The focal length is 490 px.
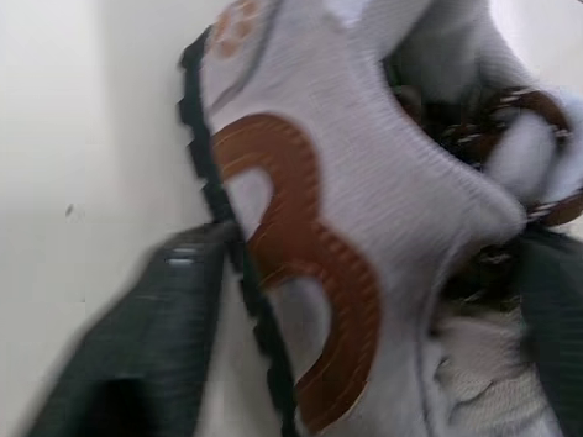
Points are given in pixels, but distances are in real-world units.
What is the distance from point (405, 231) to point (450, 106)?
0.03m

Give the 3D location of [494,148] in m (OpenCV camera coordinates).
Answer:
(0.039, -0.014, 0.091)

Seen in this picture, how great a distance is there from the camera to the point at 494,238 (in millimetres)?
82

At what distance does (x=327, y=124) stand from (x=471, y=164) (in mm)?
31

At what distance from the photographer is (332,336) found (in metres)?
0.09

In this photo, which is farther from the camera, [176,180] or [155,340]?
[176,180]

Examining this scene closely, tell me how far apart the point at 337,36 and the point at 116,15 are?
6.4cm

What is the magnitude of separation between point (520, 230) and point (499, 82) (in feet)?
0.10

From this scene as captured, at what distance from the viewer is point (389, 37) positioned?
84mm

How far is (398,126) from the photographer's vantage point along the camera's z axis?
8.1 cm

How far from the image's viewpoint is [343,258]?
86mm

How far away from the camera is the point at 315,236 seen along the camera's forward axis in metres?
0.09

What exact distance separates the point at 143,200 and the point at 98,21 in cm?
4.5

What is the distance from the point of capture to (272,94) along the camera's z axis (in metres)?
0.09

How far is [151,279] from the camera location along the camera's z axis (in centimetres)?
7.8

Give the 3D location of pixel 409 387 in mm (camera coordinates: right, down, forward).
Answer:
(21, 30, 87)

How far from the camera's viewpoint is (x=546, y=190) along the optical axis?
0.280 ft

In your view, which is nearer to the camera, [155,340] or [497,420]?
[155,340]

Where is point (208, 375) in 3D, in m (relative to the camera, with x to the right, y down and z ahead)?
(-0.014, 0.027, 0.086)
